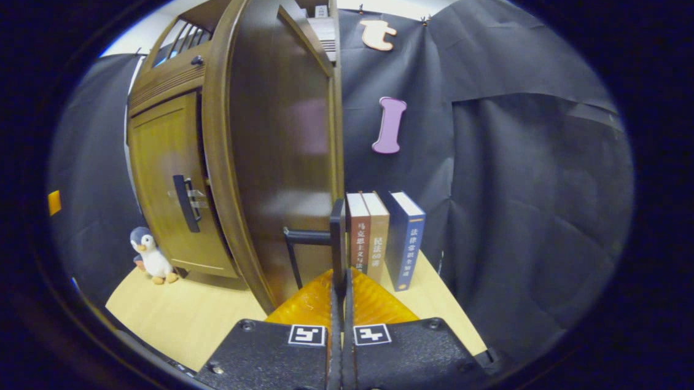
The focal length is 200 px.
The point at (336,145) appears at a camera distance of 33.5 cm.
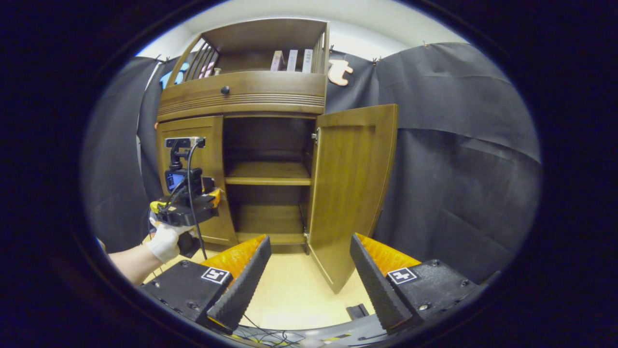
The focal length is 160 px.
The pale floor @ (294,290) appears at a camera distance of 37.3 cm.
